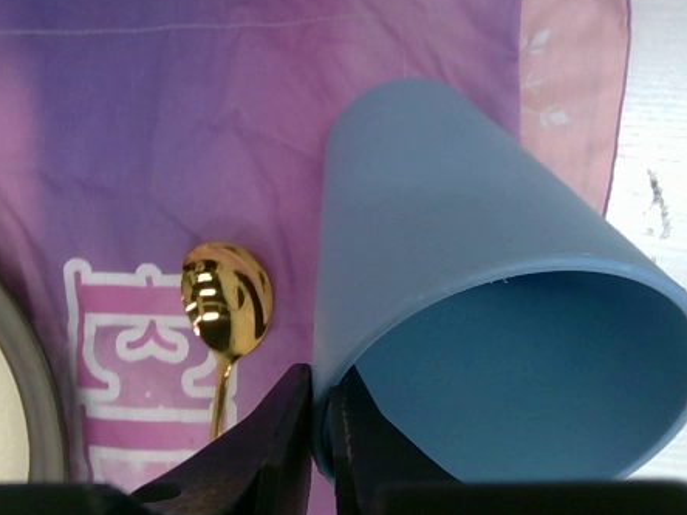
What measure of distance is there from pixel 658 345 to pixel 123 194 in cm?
20.8

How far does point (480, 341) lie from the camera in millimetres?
189

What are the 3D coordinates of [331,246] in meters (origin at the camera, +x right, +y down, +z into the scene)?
(-0.003, -0.003, 0.158)

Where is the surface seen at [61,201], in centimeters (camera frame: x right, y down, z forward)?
(-12.0, -2.4, 26.1)

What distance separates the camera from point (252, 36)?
245mm

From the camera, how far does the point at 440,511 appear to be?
0.032 m

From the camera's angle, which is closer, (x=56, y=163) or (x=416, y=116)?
(x=416, y=116)

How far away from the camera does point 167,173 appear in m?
0.254

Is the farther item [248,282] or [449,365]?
[248,282]

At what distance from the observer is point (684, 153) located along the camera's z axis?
0.769 feet

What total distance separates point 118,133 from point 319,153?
0.084 meters

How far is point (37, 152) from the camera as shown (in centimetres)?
26.0

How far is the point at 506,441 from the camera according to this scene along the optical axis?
162 mm

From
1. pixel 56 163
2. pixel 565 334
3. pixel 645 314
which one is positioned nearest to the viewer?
pixel 645 314

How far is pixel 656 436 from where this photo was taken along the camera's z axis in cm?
13.7

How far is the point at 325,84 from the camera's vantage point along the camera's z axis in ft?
0.799

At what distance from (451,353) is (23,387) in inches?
7.04

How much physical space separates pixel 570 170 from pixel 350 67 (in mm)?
94

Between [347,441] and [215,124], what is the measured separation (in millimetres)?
186

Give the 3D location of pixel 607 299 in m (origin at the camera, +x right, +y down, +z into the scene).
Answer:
(0.069, 0.011, 0.159)

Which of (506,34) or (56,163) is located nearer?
(506,34)

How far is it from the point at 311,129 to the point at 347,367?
14.8cm

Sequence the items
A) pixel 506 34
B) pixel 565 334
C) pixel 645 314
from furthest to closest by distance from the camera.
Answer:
pixel 506 34 > pixel 565 334 > pixel 645 314
